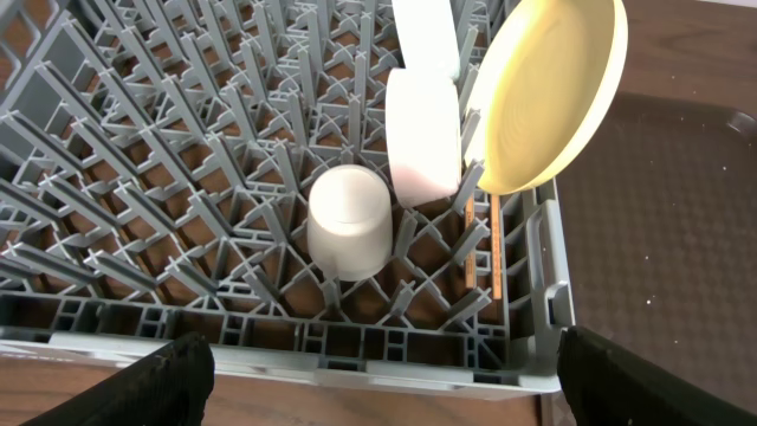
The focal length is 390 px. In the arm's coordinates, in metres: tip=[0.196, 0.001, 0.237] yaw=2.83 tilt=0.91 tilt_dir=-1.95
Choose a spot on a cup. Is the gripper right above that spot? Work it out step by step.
Cup: pixel (349, 219)
Going straight down, the gripper lands at: (356, 379)
Gap right in the image ≈ -0.009 m
Gap up in the image ≈ 0.101 m
Image right, in the arm's axes = (cos(yaw), sin(yaw)) = (cos(2.83), sin(2.83)) = (-0.952, 0.307)
Image up, in the arm's axes = (-sin(yaw), cos(yaw)) = (-0.307, -0.952)
Move = gap right * image right + gap up * image up = -0.009 * (-0.952, 0.307) + 0.101 * (-0.307, -0.952) = (-0.022, -0.099) m
Target = tip + move = (0.196, 0.001) + (-0.022, -0.099) = (0.174, -0.098) m
Length of the move = sqrt((-0.022)^2 + (-0.099)^2) = 0.101 m
Lined up (within 0.02 m)? 0.101 >= 0.02, so no
